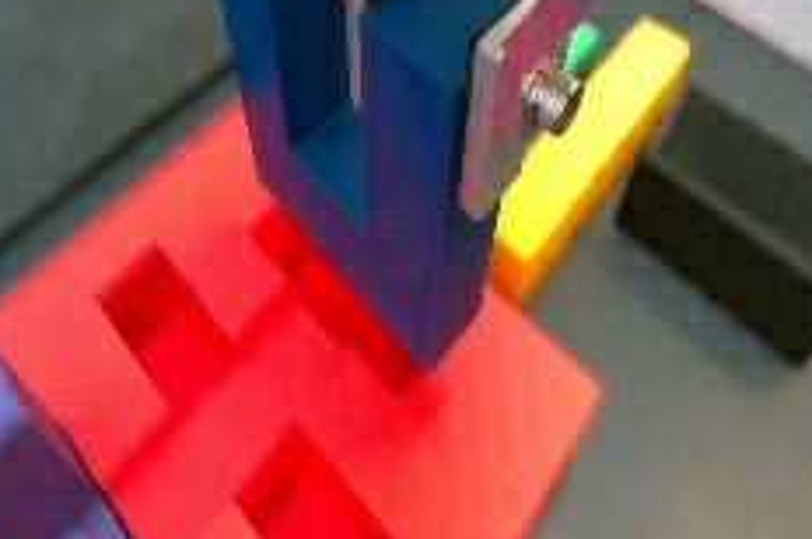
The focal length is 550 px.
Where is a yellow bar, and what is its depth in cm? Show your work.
Pixel: (565, 180)
Opposite edges: (552, 136), (612, 180)
Size in the image = √((612 − 552)² + (180 − 136)²) = 74 px
Real size ≈ 4.6 cm
Depth = focal length × real size ÷ size in the image = 550 × 4.6 ÷ 74 = 34.2 cm
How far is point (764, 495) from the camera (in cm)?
27.4
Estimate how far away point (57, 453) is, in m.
0.19
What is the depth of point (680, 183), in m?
0.31
